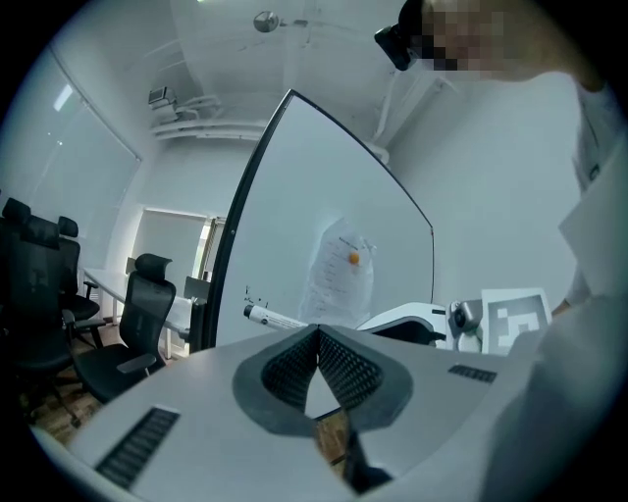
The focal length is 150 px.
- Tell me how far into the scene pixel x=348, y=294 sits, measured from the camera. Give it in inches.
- roughly 13.9 inches
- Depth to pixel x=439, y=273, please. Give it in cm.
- roughly 104.1 centimeters
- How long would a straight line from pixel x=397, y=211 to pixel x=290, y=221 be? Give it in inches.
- roughly 19.6 inches
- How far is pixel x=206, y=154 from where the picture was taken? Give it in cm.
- roughly 158.3 centimeters
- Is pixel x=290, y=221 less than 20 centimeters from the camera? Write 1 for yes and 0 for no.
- 0
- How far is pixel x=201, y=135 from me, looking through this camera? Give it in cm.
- roughly 140.0 centimeters
